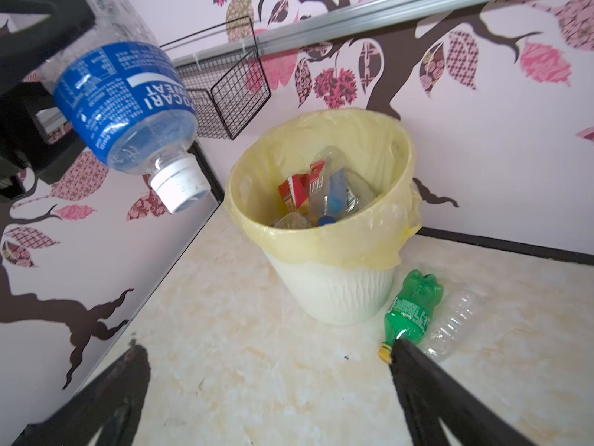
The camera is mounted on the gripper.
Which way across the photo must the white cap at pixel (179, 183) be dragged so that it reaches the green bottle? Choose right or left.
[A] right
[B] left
A
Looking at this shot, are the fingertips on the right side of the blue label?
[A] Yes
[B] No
A
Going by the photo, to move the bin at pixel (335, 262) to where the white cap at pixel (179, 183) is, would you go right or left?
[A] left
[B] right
A
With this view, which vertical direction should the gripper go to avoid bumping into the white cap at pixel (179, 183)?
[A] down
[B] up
A
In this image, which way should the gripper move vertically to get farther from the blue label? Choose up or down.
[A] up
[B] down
B
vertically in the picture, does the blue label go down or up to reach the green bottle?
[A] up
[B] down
B
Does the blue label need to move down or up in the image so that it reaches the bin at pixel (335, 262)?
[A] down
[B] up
A
